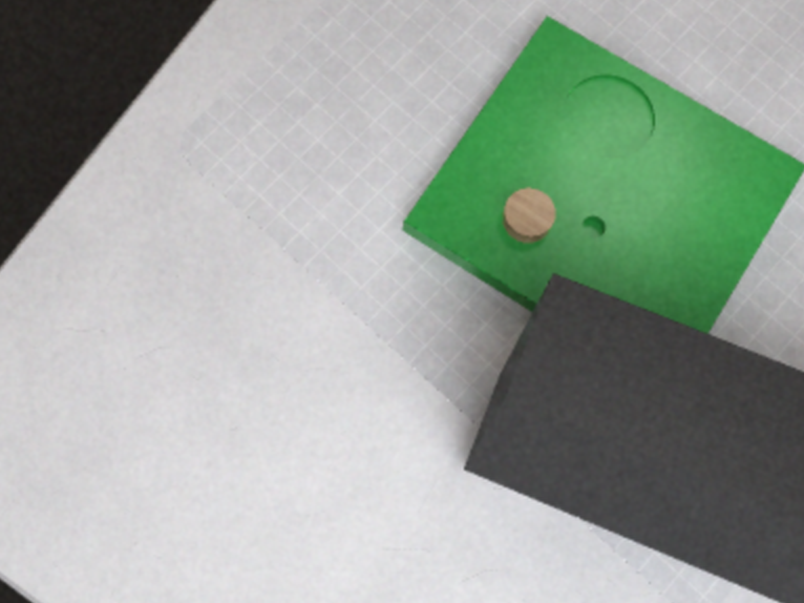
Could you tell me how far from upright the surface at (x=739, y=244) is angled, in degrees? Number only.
90
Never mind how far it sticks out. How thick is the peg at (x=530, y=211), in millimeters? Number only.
20
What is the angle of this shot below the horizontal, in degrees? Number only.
74
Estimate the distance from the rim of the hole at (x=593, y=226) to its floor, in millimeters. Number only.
6
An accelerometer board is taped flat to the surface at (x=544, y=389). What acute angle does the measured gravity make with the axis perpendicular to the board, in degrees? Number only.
0
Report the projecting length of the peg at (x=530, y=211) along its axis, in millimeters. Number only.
8
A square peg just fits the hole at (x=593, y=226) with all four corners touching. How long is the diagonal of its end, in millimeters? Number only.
10
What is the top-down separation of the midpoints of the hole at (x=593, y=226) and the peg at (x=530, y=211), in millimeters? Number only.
27
